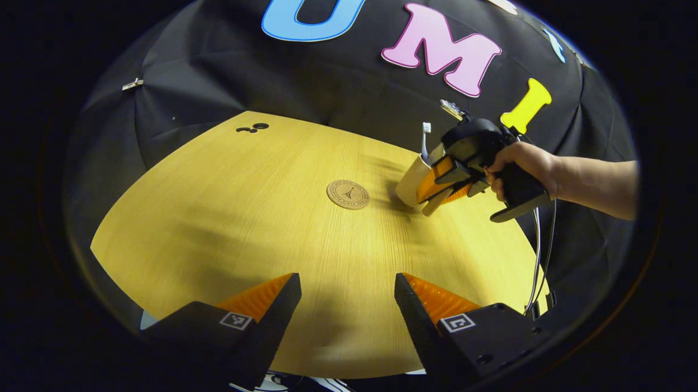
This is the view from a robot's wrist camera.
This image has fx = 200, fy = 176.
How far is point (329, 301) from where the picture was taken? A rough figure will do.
About 8in
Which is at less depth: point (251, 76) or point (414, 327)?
Point (414, 327)
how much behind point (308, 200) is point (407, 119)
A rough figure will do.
About 10in
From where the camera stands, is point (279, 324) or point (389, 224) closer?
Point (279, 324)
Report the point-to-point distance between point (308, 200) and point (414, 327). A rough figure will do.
About 11in
